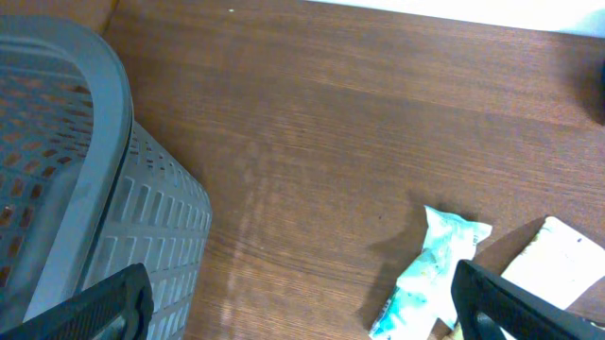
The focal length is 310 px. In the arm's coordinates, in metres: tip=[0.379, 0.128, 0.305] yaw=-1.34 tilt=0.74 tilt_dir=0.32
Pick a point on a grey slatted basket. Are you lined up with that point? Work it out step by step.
Grey slatted basket: pixel (106, 211)
Going straight down, the gripper lands at: (323, 264)
Gap right in the image ≈ -0.103 m
Gap up in the image ≈ 0.028 m
Image right, in the arm's axes = (cos(yaw), sin(yaw)) = (cos(-1.34), sin(-1.34)) = (0.229, -0.973)
Image up, in the arm's axes = (-sin(yaw), cos(yaw)) = (0.973, 0.229)
Move = gap right × image right + gap up × image up = -0.103 × (0.229, -0.973) + 0.028 × (0.973, 0.229) = (0.004, 0.107) m
Target = tip + move = (0.379, 0.128) + (0.004, 0.107) = (0.383, 0.235) m
Length of the move = √(0.004² + 0.107²) = 0.107 m
Lined up (within 0.02 m)? 0.107 ≥ 0.02, so no
